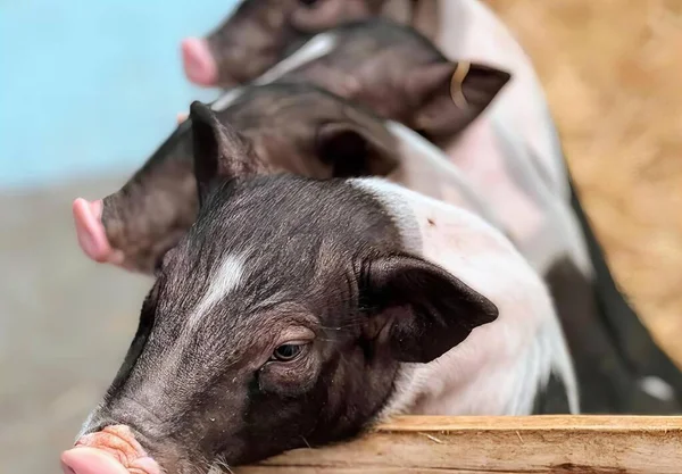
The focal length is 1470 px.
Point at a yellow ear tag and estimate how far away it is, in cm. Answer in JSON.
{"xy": [458, 83], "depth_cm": 132.0}
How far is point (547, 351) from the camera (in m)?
1.185
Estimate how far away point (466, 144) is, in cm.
138.8
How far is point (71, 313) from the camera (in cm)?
174.4
